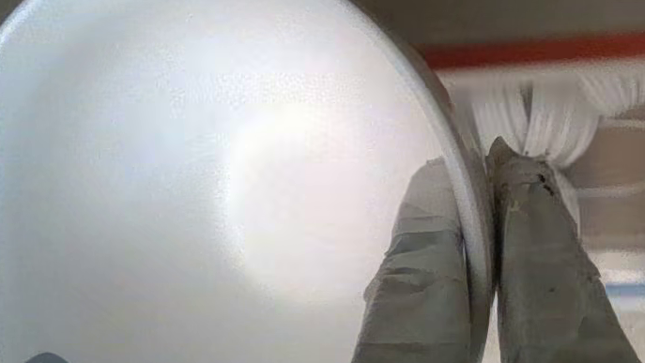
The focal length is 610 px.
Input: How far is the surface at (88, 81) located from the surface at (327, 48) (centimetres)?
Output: about 5.4 cm
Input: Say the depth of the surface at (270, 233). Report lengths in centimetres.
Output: about 17.2 cm
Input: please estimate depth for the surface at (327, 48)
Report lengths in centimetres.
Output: about 14.4 cm
